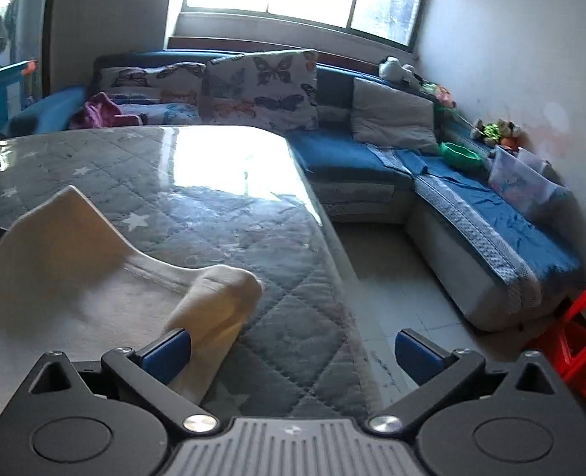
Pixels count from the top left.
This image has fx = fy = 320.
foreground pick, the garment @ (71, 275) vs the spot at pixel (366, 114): The garment @ (71, 275).
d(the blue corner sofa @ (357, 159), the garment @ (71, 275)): 135 centimeters.
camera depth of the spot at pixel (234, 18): 187 centimeters.
